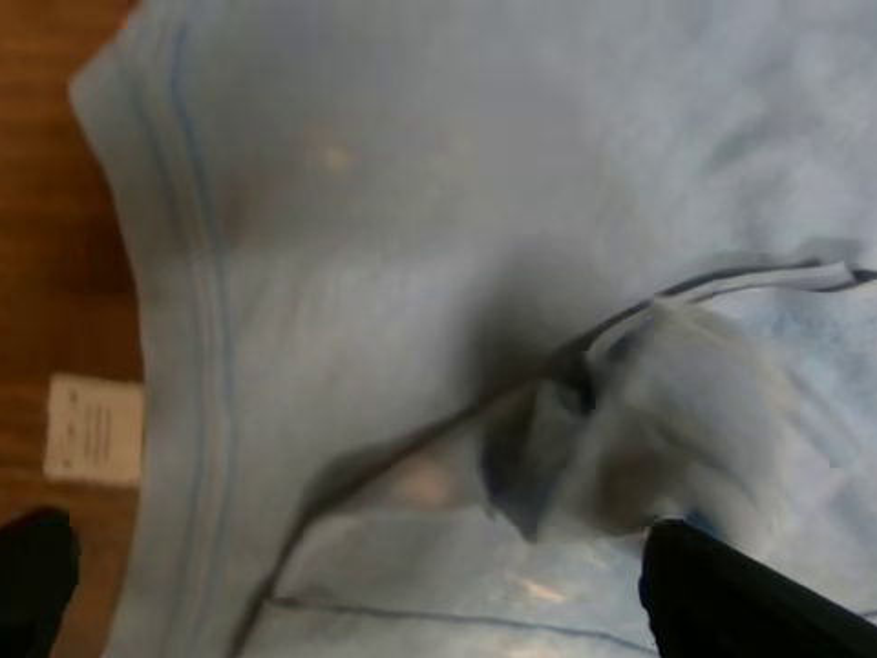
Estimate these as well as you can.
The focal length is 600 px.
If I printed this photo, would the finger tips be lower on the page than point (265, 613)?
no
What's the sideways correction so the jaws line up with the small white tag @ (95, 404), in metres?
0.066 to the left
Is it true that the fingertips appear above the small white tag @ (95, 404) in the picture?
no
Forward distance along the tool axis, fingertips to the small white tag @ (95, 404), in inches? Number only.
2.1
